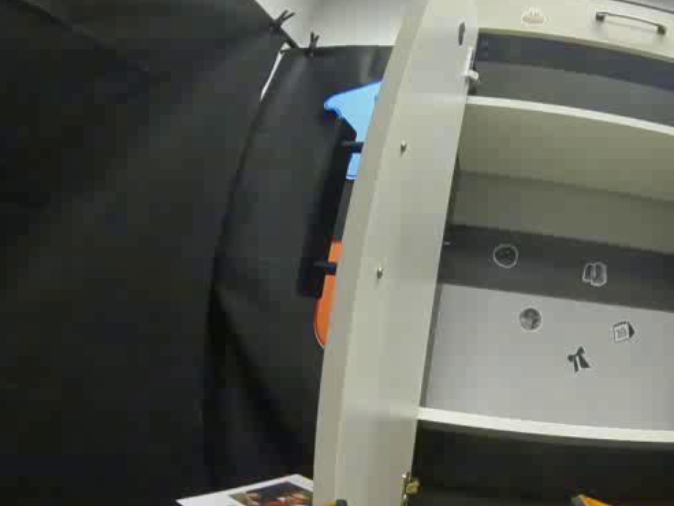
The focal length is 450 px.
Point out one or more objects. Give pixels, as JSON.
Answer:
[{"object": "open shoe cabinet", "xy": [600, 421]}]

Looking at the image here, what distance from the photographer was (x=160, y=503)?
0.762 metres

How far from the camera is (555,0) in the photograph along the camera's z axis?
517 millimetres

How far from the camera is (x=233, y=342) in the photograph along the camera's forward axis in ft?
3.034

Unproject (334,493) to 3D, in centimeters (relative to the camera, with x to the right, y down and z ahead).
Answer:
(-1.1, 15.1, 21.5)

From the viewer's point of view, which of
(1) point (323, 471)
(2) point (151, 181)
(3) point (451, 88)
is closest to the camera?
(1) point (323, 471)

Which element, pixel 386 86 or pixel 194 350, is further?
pixel 194 350

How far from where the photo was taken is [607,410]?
22.43 inches

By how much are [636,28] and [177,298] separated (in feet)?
3.282

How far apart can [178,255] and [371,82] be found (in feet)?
2.136

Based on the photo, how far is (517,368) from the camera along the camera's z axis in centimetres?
63.2

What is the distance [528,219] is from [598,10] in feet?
1.404

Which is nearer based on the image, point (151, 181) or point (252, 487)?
point (252, 487)

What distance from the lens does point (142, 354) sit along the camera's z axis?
80.9 centimetres

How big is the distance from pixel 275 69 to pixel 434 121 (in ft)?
3.011

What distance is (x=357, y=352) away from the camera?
245 millimetres

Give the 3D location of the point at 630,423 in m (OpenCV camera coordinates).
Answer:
(0.476, 0.319, 0.551)

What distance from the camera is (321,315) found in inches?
34.64
